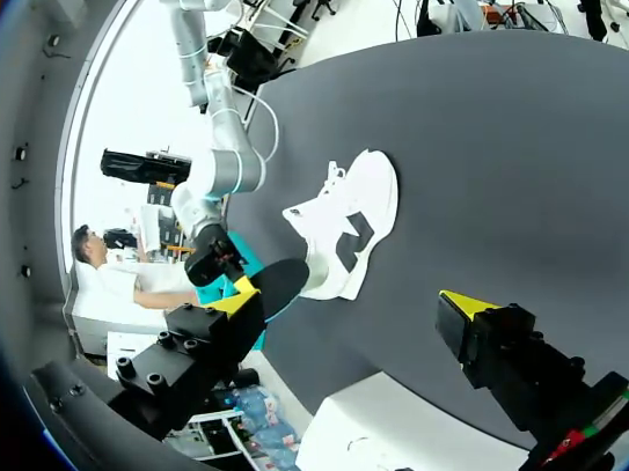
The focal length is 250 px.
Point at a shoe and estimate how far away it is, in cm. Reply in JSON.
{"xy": [342, 225], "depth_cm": 39.4}
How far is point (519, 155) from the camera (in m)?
0.29
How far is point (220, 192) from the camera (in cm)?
48.1
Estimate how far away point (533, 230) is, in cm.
26.3
